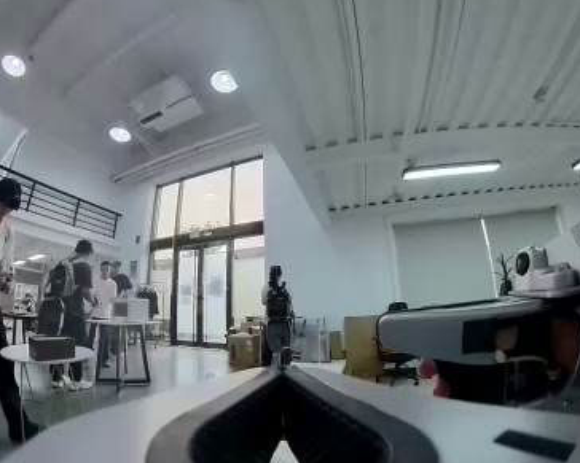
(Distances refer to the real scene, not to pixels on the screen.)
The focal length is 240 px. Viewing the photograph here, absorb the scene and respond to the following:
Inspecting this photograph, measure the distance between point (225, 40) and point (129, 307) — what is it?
2598 mm

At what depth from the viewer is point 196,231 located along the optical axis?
5.093 metres

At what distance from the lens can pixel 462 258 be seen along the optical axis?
3.535 metres

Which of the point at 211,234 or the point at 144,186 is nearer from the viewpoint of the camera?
the point at 211,234

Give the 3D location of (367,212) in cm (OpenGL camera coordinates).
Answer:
(132.5, 33.5, -405.7)

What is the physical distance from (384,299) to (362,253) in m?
0.821

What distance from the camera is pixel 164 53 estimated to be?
329.1 centimetres

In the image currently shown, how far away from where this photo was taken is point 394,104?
1.916 meters

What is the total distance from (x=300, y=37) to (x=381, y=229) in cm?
320.3

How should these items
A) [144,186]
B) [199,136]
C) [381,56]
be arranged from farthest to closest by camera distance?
1. [144,186]
2. [199,136]
3. [381,56]

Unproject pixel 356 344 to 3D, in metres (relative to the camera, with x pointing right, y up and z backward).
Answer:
(1.018, -1.703, -3.365)

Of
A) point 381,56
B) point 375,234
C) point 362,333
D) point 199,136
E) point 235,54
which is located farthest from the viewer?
point 199,136

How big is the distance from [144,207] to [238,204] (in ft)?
8.585

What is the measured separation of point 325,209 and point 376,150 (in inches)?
58.73

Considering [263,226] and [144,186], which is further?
[144,186]

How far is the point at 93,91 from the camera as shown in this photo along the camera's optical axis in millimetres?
3551

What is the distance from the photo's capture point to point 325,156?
2.499 m

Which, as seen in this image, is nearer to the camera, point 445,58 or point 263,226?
point 445,58

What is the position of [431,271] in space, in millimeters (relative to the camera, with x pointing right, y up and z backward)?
(2287, -618, -3580)

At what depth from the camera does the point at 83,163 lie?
4408mm

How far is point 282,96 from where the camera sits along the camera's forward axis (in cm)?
172.3

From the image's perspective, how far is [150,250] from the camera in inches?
206.58

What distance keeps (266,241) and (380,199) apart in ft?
6.752
